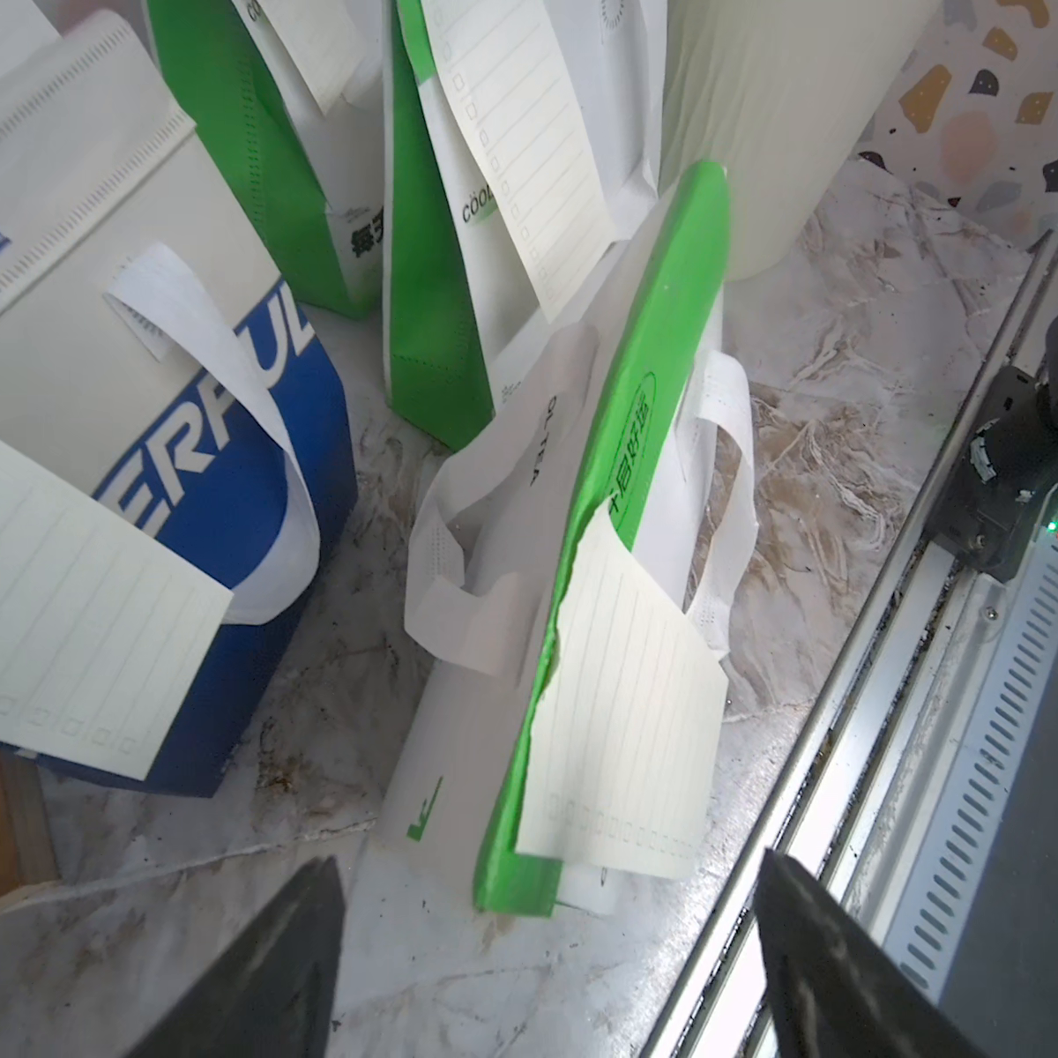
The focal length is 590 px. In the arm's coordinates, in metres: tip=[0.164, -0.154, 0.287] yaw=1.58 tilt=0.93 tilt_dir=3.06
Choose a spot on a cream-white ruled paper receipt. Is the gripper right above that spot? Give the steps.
Cream-white ruled paper receipt: pixel (513, 100)
Going straight down, the gripper lands at: (496, 871)
Gap right in the image: about -0.011 m (measured parallel to the ground, though from here the point appears right of the landing spot)
Gap up in the image: about 0.275 m
Image right, in the arm's axes = (cos(yaw), sin(yaw)) = (cos(1.58), sin(1.58)) = (-0.009, 1.000)
Image up, in the arm's axes = (-sin(yaw), cos(yaw)) = (-1.000, -0.009)
Move = gap right * image right + gap up * image up = -0.011 * (-0.009, 1.000) + 0.275 * (-1.000, -0.009) = (-0.275, -0.013) m
New position = tip + move = (0.164, -0.154) + (-0.275, -0.013) = (-0.111, -0.167) m
Length of the move = sqrt((-0.275)^2 + (-0.013)^2) = 0.275 m
Lined up (within 0.02 m)? 0.275 >= 0.02, so no
